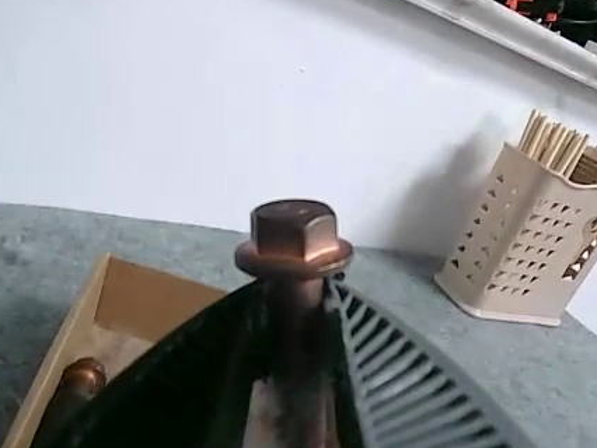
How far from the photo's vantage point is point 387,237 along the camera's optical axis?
0.699m

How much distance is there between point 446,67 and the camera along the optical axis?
2.064 feet

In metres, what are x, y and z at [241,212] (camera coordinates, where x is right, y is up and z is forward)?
(-0.053, 0.011, 0.591)

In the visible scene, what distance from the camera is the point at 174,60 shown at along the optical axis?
1.627 ft

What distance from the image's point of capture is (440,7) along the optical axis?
56.5cm

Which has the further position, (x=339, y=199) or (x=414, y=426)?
(x=339, y=199)

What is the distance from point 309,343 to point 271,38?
0.440 meters

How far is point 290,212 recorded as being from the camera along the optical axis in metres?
0.118

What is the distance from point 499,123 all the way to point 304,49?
273 millimetres

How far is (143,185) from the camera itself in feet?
1.744

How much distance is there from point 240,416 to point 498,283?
56.4 cm

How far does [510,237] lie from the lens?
61.4cm

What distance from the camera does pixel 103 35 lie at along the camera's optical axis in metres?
0.462

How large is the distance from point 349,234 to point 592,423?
0.282 m

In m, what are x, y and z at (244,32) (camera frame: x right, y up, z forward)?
(-0.044, 0.157, 0.514)

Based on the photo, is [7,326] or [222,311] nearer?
[222,311]

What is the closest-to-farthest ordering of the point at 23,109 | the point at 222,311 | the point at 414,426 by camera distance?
1. the point at 414,426
2. the point at 222,311
3. the point at 23,109

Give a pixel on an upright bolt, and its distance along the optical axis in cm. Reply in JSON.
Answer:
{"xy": [292, 242], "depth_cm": 11.6}
